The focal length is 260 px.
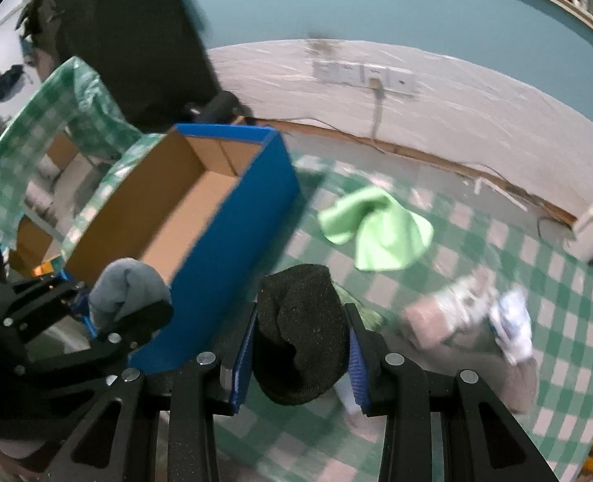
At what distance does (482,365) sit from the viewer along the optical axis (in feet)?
0.582

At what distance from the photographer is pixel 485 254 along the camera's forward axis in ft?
0.863

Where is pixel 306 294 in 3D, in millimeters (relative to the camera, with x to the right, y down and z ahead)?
(4, 22, 104)

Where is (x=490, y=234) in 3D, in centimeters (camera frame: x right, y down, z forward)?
(25.3, -1.0, 26.6)

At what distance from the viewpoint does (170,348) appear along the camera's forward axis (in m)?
0.219

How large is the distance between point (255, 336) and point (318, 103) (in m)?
0.942

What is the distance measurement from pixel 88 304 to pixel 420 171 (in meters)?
0.925

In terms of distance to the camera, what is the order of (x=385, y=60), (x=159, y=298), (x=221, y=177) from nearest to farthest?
(x=159, y=298) → (x=221, y=177) → (x=385, y=60)

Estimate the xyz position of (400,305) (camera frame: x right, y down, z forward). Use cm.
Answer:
(11.8, 7.3, 26.8)

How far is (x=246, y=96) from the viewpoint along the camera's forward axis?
98.1 centimetres

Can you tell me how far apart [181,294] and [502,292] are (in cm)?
36.3

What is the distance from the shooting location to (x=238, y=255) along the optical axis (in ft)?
0.915

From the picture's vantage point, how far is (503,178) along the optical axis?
26.02 inches

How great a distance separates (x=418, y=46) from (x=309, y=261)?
2.183ft

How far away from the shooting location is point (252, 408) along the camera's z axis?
228 millimetres

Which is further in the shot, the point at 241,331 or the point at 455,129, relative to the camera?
the point at 455,129

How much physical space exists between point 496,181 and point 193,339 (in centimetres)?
97.8

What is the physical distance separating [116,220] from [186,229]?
121 millimetres

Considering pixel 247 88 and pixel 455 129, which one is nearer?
pixel 455 129

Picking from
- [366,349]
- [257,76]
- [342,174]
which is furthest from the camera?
[257,76]

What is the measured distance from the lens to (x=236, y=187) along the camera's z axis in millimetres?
241

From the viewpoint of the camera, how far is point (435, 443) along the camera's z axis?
0.172m

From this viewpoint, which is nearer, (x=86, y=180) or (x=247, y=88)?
(x=247, y=88)
